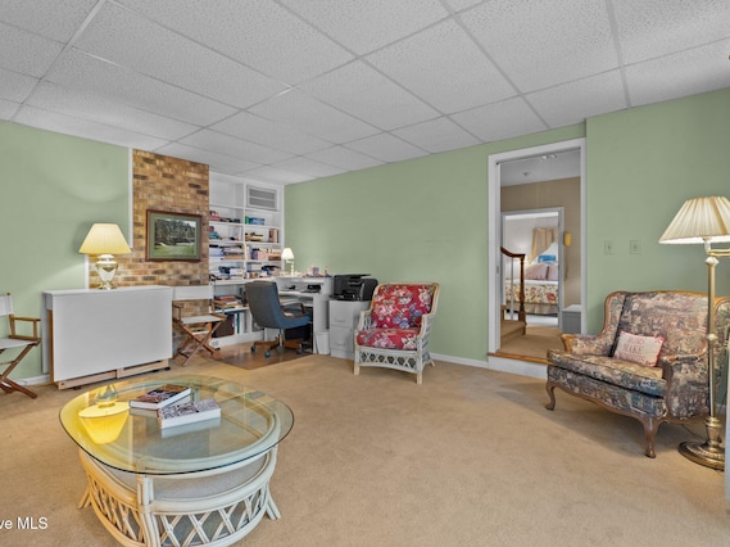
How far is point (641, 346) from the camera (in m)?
2.72
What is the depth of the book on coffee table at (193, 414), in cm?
189.8
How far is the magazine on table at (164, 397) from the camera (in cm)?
207.6
